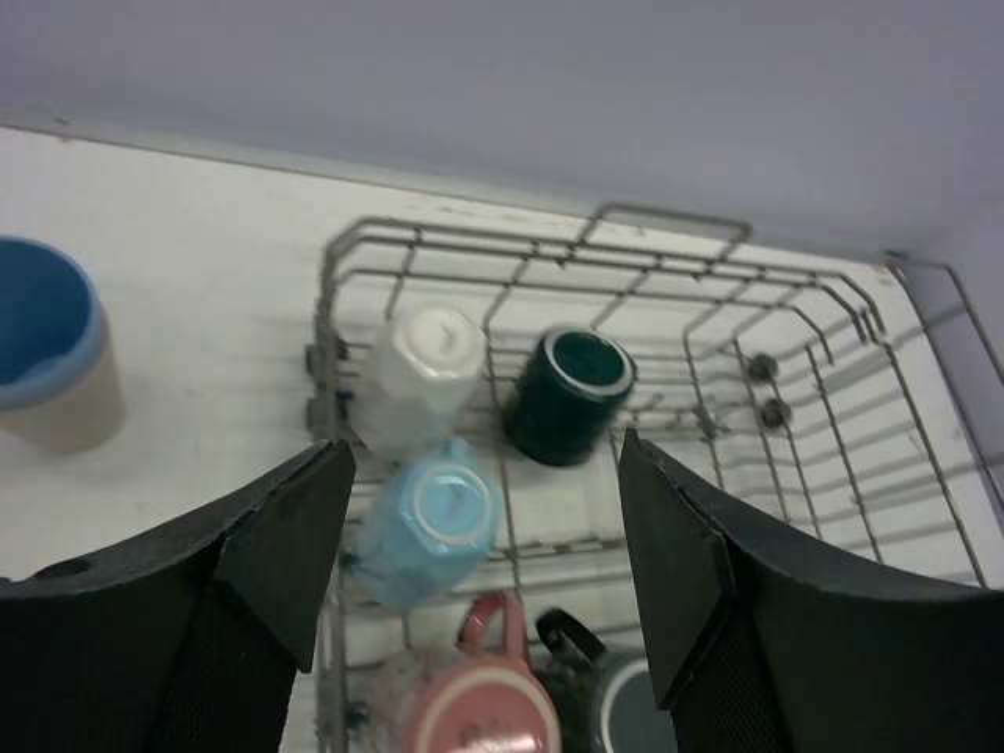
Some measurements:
Q: How wide is the light blue mug at (427, 532) from the gripper's point of view? Roughly is fine. Use a full sentence.
A: The span of the light blue mug at (427, 532) from edge to edge is 72 mm.
Q: Please compare the teal mug at (598, 686) and the blue-lined beige cup at (60, 392) and say which is nearer to the camera. Use a full sentence.
A: Of the teal mug at (598, 686) and the blue-lined beige cup at (60, 392), the one in front from the camera's view is the blue-lined beige cup.
Q: If you stretched a string from the blue-lined beige cup at (60, 392) straight to the light blue mug at (427, 532), how long would it be? Roughly is fine. Use a full sentence.
A: From the blue-lined beige cup at (60, 392) to the light blue mug at (427, 532) it is 203 mm.
Q: Range to the light blue mug at (427, 532)? Roughly is fine. Use a full sentence.
A: Along the camera's viewing axis, the light blue mug at (427, 532) is 337 mm out.
